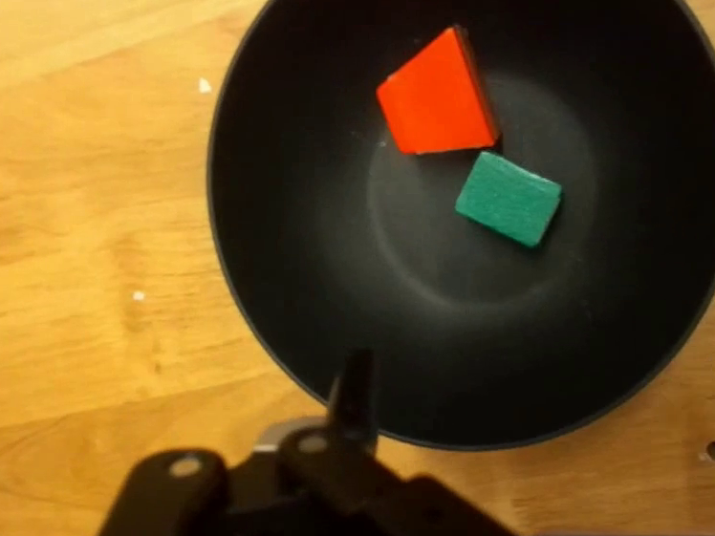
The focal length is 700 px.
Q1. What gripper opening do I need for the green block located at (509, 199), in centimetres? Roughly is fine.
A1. 3 centimetres

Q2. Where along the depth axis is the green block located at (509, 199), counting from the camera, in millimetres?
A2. 245 millimetres

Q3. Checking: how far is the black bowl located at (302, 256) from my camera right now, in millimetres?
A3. 268 millimetres

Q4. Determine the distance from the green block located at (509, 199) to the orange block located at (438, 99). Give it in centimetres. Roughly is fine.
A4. 4 centimetres

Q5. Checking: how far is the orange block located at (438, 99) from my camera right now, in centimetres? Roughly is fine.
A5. 24 centimetres

